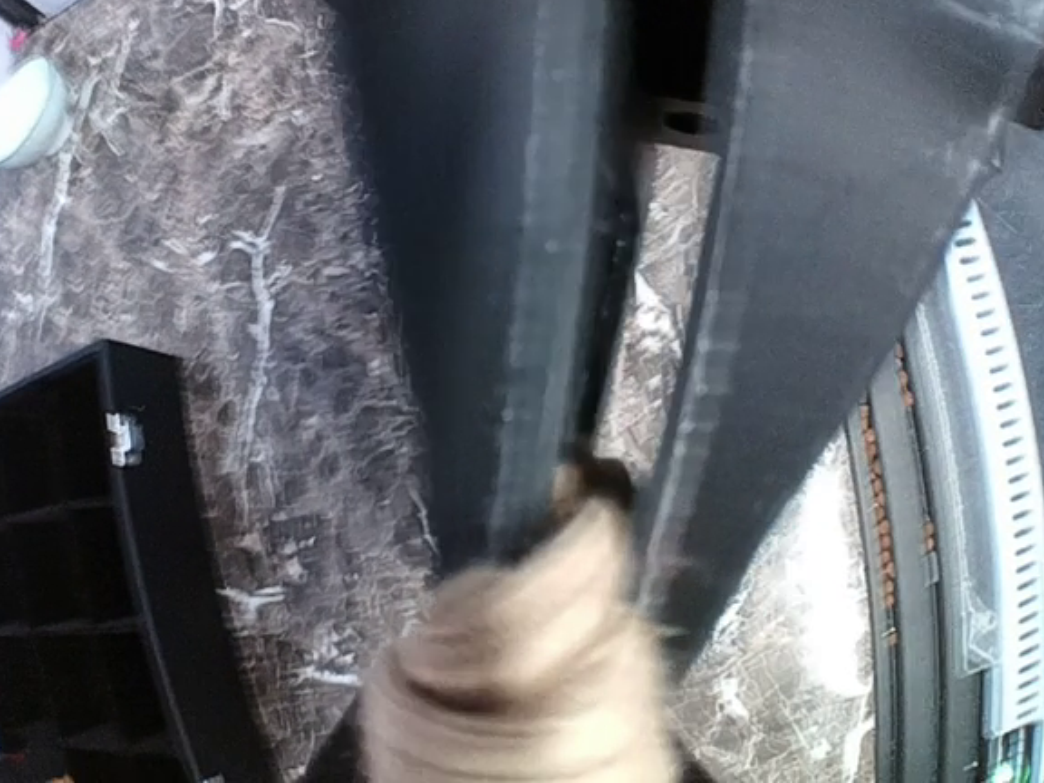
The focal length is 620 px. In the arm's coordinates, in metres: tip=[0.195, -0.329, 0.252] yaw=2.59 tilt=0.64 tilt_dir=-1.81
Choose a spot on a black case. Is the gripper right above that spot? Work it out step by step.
Black case: at (93, 669)
Spot straight below the gripper: (600, 531)
Offset right in the picture ≈ -0.358 m
Offset up in the picture ≈ -0.125 m
Picture right, in the arm's axes = (cos(yaw), sin(yaw)) = (cos(2.59), sin(2.59)) = (-0.852, 0.524)
Picture up, in the arm's axes = (-sin(yaw), cos(yaw)) = (-0.524, -0.852)
Move = offset right * picture right + offset up * picture up = -0.358 * (-0.852, 0.524) + (-0.125) * (-0.524, -0.852) = (0.371, -0.081) m
New position = tip + move = (0.195, -0.329) + (0.371, -0.081) = (0.566, -0.410) m
Length of the move = sqrt(0.371^2 + (-0.081)^2) = 0.380 m
Lined up (within 0.02 m)? 0.380 >= 0.02, so no
